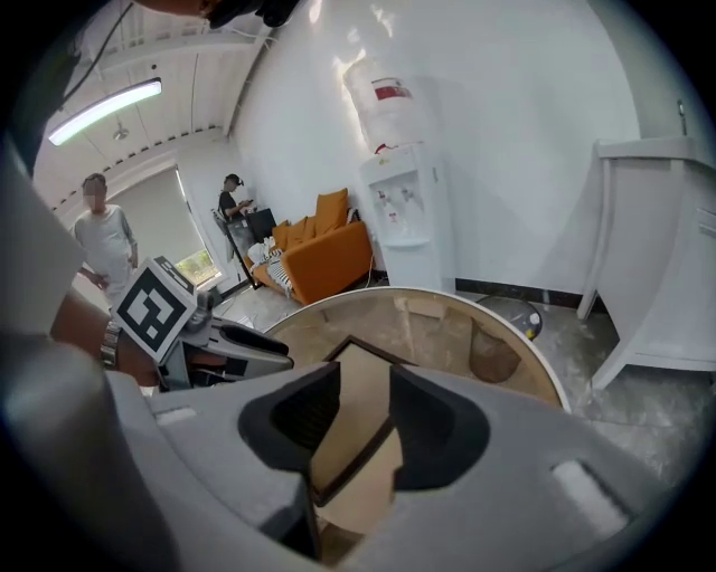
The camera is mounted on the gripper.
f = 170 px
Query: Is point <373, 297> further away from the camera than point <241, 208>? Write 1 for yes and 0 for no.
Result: 0
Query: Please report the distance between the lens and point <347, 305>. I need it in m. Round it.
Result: 0.5
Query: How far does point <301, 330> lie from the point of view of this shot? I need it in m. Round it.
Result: 0.4
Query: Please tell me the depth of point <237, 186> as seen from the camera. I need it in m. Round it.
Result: 2.0
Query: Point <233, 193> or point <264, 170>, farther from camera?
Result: point <233, 193>
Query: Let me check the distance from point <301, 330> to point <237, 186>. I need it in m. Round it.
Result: 2.8
